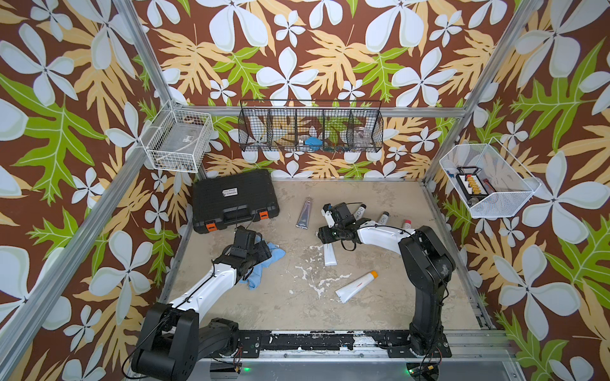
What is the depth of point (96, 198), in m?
0.605
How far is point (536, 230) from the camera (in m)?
0.664
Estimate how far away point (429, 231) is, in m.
0.553
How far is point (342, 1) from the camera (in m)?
0.692
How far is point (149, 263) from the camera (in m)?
0.835
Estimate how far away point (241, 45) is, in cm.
77.8
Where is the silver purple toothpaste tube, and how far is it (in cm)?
(302, 223), 105.7 cm
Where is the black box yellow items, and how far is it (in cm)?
(474, 189), 82.4 cm
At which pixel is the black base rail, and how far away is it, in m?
(396, 343), 0.758 m
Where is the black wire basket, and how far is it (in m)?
(289, 125), 1.004 m
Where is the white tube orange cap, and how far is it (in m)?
(345, 292), 0.863 m
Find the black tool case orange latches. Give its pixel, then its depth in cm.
(226, 200), 107.0 cm
